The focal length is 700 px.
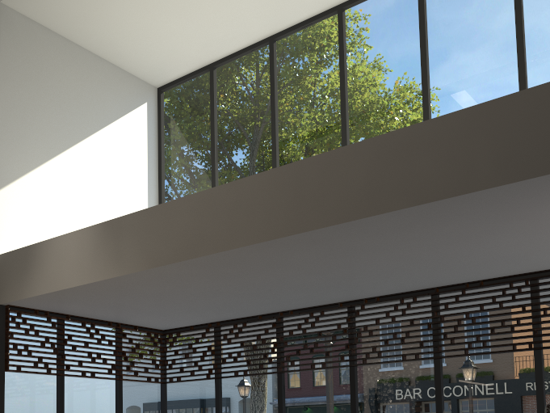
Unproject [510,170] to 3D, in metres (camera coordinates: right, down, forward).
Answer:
(1.28, -0.18, 4.08)

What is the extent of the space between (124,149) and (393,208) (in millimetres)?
4998

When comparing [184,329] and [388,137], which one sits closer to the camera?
[388,137]

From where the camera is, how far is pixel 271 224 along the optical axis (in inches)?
194

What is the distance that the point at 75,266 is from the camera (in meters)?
6.06

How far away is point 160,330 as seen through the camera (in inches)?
328

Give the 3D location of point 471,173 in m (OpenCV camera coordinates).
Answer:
(1.10, -0.17, 4.20)

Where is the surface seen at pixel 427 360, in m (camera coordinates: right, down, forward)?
(1.42, 1.39, 6.41)

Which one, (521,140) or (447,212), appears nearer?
(521,140)

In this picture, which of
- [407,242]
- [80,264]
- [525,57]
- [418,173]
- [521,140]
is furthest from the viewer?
[525,57]

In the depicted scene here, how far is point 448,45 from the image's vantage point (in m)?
7.21

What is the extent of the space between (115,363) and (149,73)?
3622 mm

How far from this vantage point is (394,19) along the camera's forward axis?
25.1 feet

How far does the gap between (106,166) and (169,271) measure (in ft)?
10.2

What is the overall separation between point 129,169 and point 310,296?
124 inches

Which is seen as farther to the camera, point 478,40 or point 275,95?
point 275,95

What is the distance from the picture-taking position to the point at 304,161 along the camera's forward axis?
4.90 m

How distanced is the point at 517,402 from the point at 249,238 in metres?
2.80

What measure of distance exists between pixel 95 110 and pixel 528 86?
15.1 ft

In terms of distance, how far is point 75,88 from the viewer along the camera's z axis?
27.0 feet

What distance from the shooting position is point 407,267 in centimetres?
578

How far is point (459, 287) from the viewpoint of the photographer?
644 centimetres

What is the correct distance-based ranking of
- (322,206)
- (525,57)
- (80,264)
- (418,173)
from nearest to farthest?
1. (418,173)
2. (322,206)
3. (80,264)
4. (525,57)
